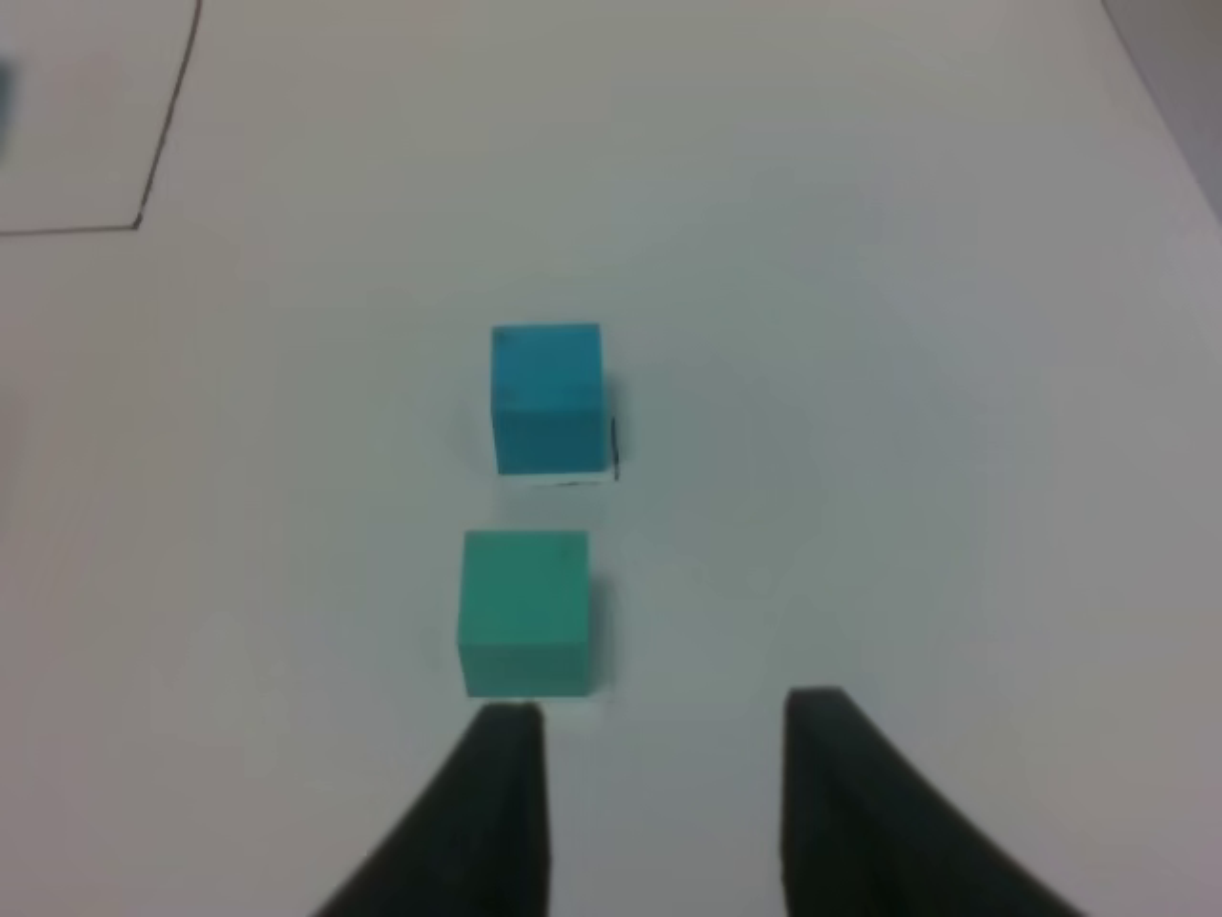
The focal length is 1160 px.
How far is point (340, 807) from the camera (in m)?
0.361
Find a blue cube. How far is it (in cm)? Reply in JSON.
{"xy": [548, 400], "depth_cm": 40.9}
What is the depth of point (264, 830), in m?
0.356
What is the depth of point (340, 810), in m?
0.360
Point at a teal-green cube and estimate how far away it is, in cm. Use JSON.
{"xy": [524, 616], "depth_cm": 36.0}
